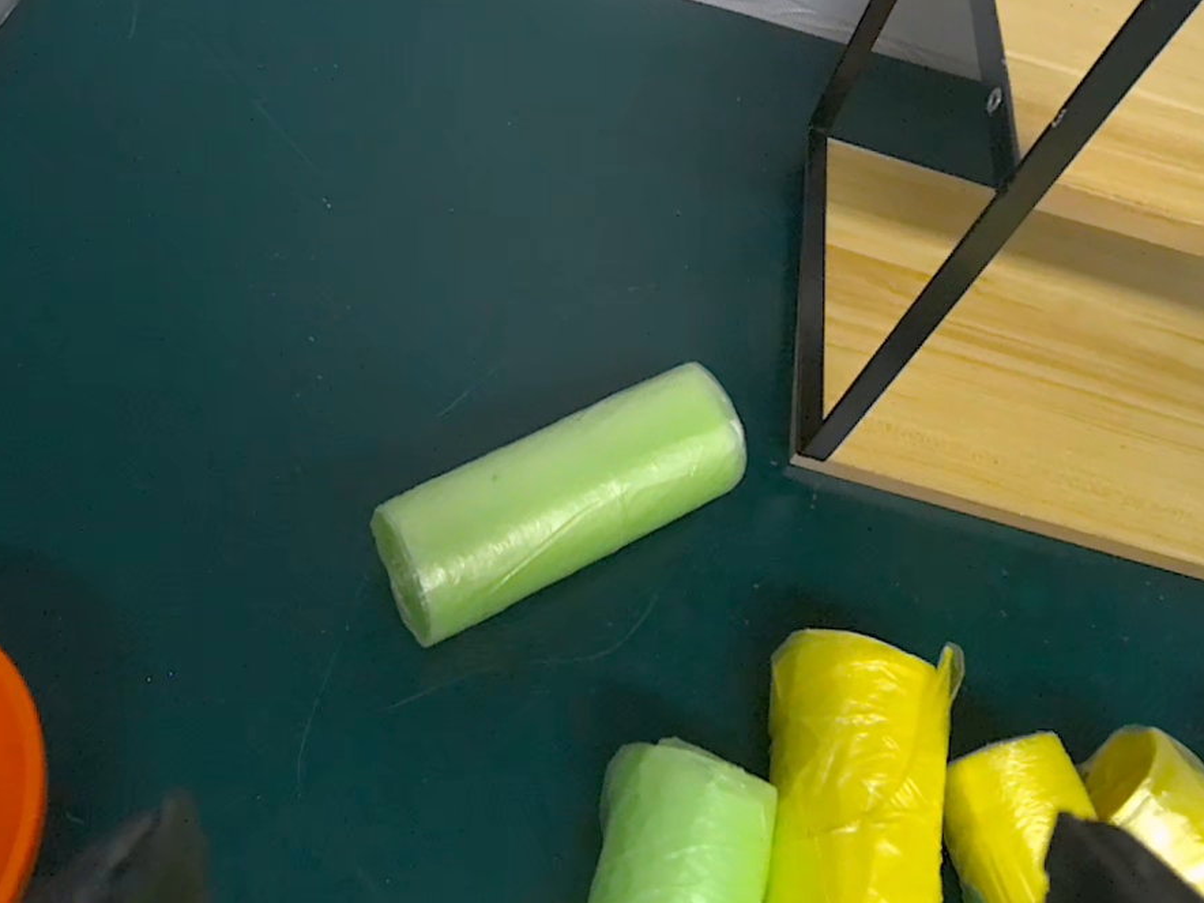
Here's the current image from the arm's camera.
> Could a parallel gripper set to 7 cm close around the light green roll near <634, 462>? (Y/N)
Y.
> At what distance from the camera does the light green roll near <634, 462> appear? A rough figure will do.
Approx. 34 cm.
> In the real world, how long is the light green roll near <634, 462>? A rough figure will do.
Approx. 14 cm.
